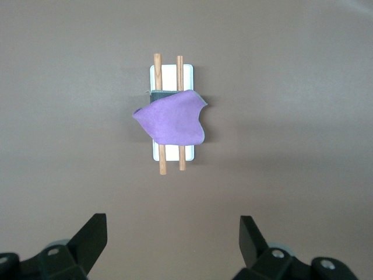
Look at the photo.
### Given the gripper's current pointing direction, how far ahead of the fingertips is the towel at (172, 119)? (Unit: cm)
29.1 cm.

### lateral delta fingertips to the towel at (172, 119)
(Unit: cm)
2.2 cm to the left.

